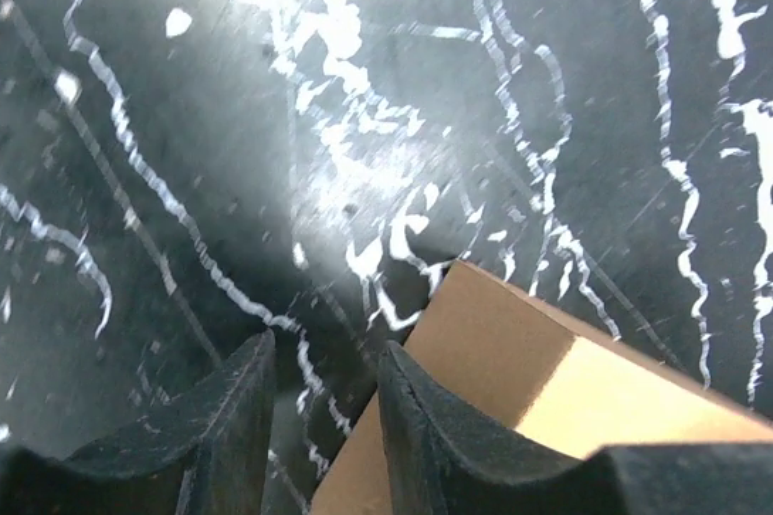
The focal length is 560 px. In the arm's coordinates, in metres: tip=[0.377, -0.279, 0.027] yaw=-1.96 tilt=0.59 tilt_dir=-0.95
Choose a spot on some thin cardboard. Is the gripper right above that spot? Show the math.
Thin cardboard: at (538, 370)
Spot straight below the gripper: (315, 339)
Offset right in the picture ≈ 0.034 m
Offset up in the picture ≈ 0.011 m (measured parallel to the ground, though from here the point appears below the landing spot)
Picture right, in the arm's axes = (cos(yaw), sin(yaw)) = (cos(-1.96), sin(-1.96)) = (-0.379, -0.925)
Picture up, in the arm's axes = (-sin(yaw), cos(yaw)) = (0.925, -0.379)
Move = offset right · picture right + offset up · picture up = 0.034 · (-0.379, -0.925) + 0.011 · (0.925, -0.379) = (-0.003, -0.036) m
Goal = tip + move = (0.377, -0.279) + (-0.003, -0.036) = (0.374, -0.315) m
Distance to move = √((-0.003)² + (-0.036)²) = 0.036 m
Lined up (within 0.02 m)? 0.036 ≥ 0.02, so no
